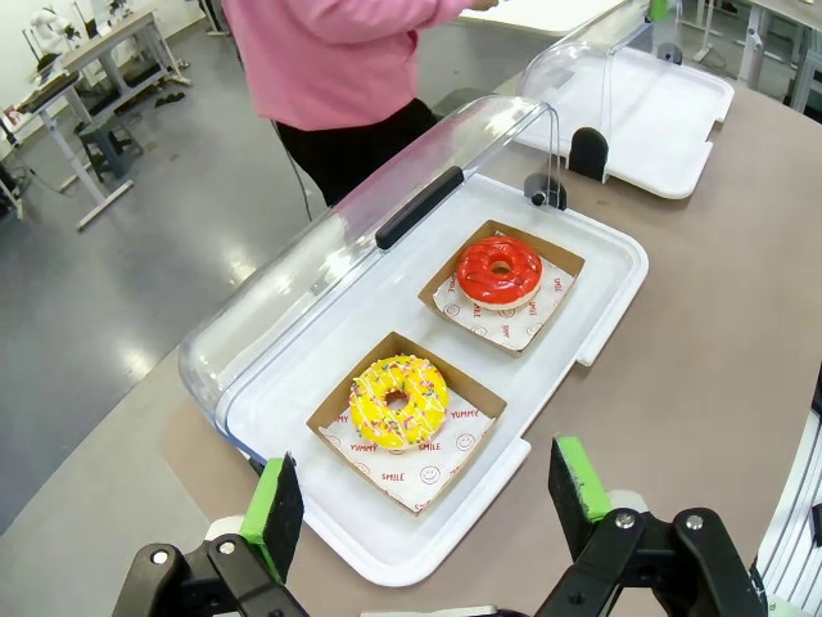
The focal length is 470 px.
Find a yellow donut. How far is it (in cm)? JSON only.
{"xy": [394, 429], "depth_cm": 41.2}
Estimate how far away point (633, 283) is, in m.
0.467
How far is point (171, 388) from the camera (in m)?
1.602
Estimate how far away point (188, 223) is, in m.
2.236
